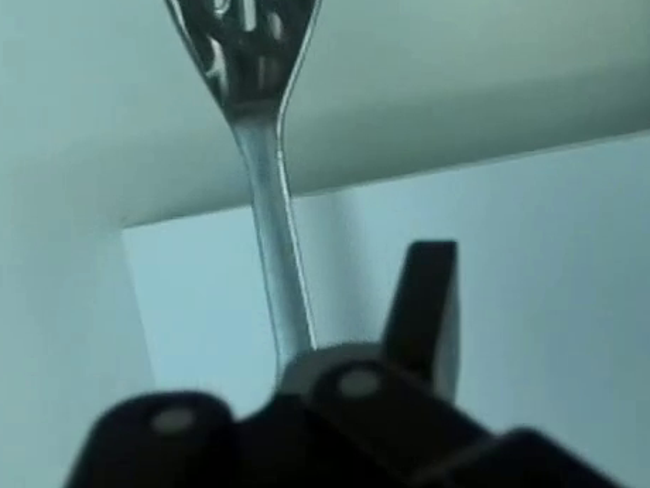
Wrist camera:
**Question:** Estimate depth: the spot at x=427, y=118.
a: 19.3 cm b: 64.0 cm c: 35.1 cm
**Answer:** b

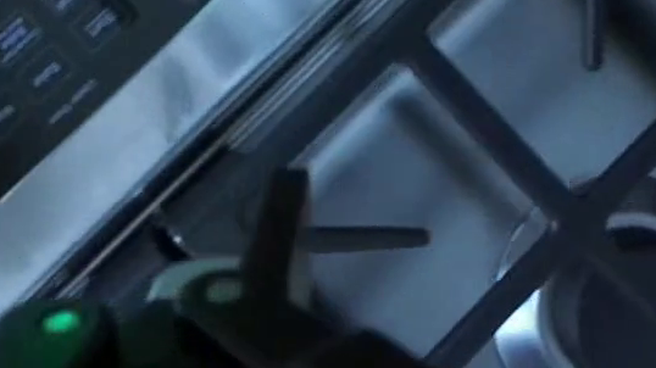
**Question:** Estimate depth: the spot at x=646, y=55.
a: 33.8 cm b: 50.6 cm
**Answer:** a

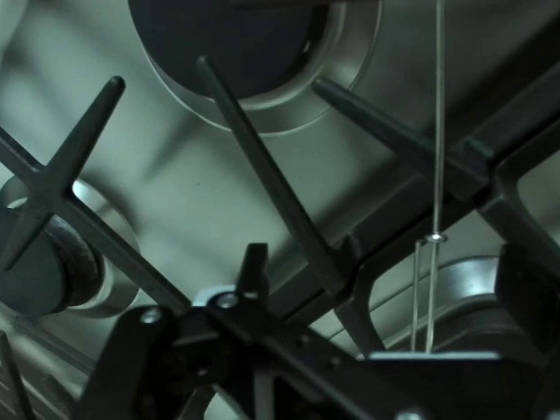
**Question:** Estimate depth: the spot at x=279, y=242.
a: 15.3 cm b: 89.3 cm c: 27.6 cm d: 49.6 cm
**Answer:** c

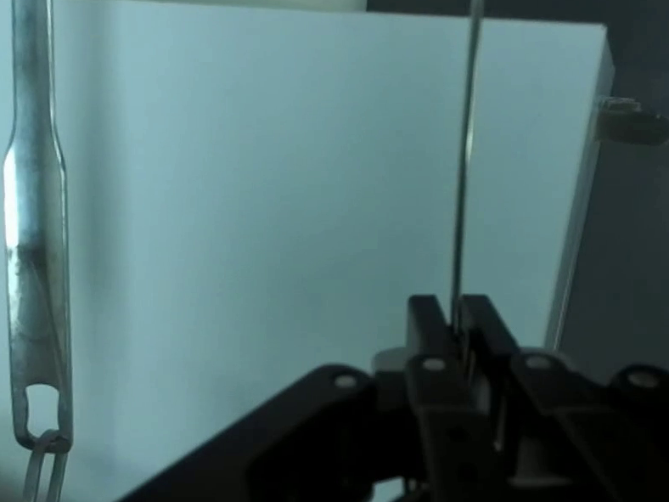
**Question:** Estimate depth: the spot at x=307, y=155.
a: 10.4 cm b: 15.7 cm c: 23.6 cm d: 35.5 cm
**Answer:** c

